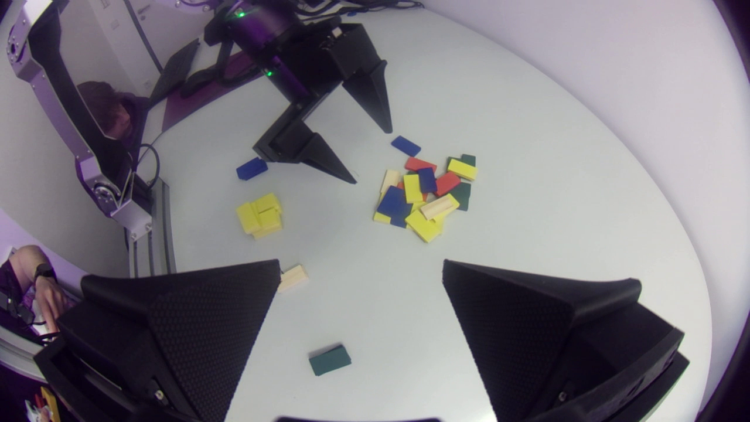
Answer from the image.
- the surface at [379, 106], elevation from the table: 0.129 metres.
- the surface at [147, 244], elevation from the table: 0.038 metres.
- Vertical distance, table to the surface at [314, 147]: 0.143 metres.
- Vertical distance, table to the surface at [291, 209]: 0.000 metres.
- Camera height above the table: 0.306 metres.
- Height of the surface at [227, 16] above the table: 0.260 metres.
